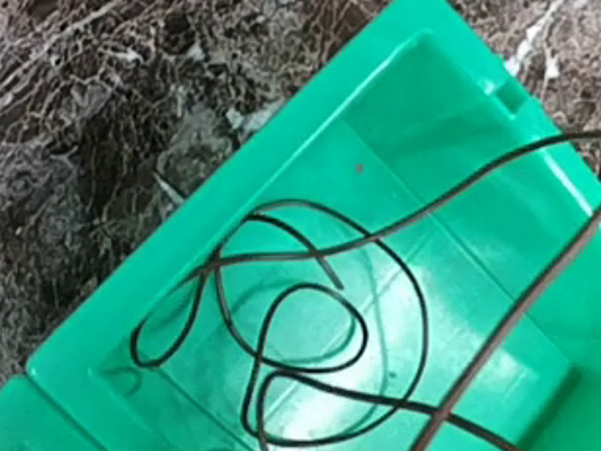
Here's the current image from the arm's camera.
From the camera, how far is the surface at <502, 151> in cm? 15.8
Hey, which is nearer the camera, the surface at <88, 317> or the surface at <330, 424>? surface at <88, 317>
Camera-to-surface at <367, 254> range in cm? 21.8
